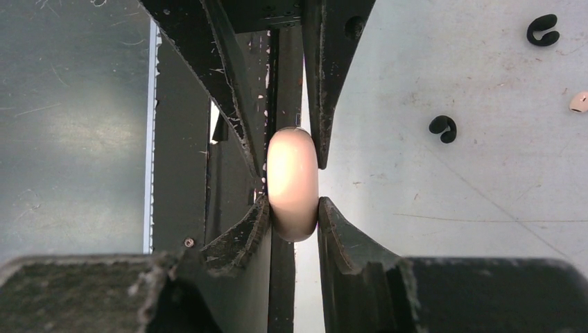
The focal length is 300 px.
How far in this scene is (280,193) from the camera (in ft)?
0.41

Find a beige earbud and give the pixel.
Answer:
[578, 102]

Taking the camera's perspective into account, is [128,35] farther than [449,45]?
Yes

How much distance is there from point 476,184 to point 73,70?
43.3 cm

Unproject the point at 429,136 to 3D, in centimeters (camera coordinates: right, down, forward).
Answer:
(12.7, -2.9, 28.5)

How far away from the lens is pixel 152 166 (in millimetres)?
314

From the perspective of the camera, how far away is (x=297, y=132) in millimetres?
132

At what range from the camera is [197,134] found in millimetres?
307

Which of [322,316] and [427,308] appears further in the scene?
[322,316]

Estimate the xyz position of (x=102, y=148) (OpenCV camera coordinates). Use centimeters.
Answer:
(-20.9, -2.0, 31.9)

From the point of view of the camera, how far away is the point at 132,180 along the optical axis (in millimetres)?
316

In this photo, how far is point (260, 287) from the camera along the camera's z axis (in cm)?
9.1

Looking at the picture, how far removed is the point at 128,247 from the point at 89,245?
4.6cm

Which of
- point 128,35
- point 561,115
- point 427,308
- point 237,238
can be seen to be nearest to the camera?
point 427,308

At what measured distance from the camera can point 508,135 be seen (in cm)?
27.7

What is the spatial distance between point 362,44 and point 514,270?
0.29m

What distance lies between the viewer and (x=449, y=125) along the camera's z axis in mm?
280

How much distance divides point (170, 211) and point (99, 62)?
18.0 centimetres
